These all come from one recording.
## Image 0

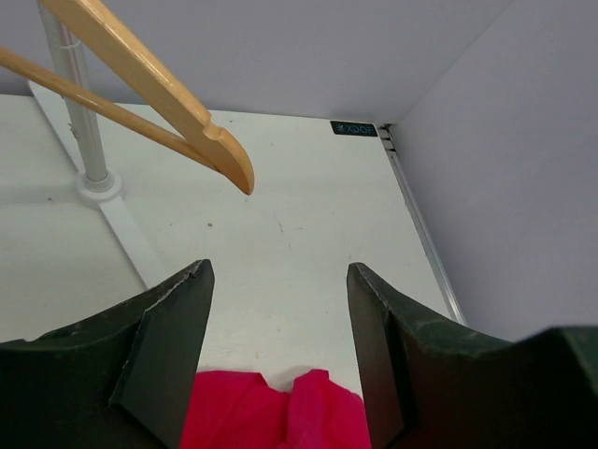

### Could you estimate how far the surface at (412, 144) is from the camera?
Roughly 0.782 meters.

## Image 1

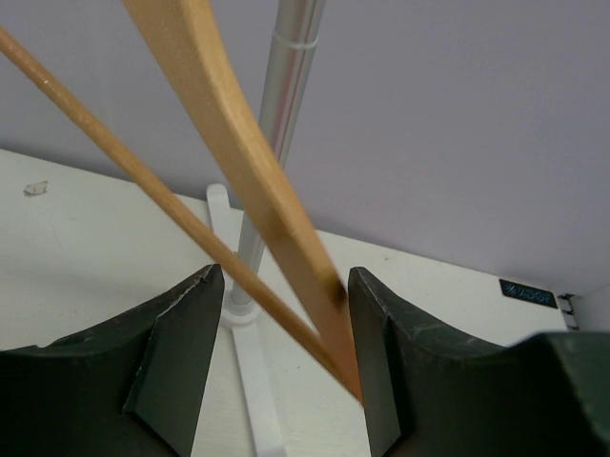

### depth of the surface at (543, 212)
About 0.510 meters.

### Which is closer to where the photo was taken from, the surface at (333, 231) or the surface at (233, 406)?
The surface at (233, 406) is closer to the camera.

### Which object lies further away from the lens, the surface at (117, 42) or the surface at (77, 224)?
The surface at (77, 224) is farther.

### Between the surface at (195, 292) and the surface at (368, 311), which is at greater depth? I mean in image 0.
Looks like the surface at (195, 292).

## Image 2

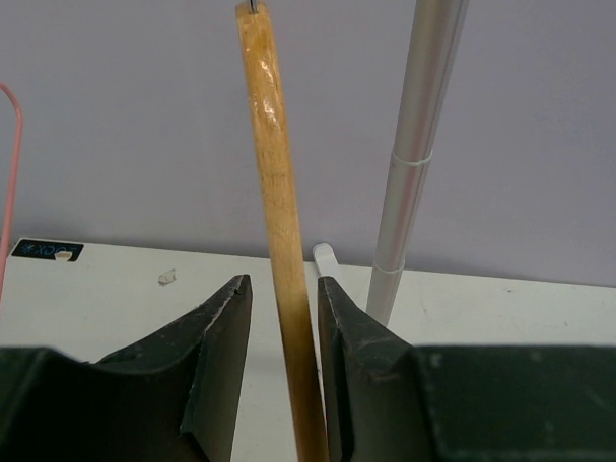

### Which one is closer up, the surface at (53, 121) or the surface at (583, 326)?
The surface at (53, 121), it seems.

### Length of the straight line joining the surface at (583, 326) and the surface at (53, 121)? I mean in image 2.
0.738 meters

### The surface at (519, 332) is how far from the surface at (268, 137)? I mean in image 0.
Roughly 0.541 meters in a straight line.

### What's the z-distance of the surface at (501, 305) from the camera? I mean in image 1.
It's roughly 0.597 meters from the lens.

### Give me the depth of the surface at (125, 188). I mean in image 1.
Close to 0.534 meters.

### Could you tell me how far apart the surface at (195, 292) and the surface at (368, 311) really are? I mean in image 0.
Just about 0.059 meters.

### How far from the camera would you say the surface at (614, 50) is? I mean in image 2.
Estimated at 0.348 meters.

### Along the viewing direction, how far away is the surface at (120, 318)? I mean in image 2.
The surface at (120, 318) sits about 0.551 meters away.

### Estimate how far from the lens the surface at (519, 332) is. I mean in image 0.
It's 0.605 meters away.

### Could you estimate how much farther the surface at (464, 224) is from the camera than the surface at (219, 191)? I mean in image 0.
About 0.110 meters further away.

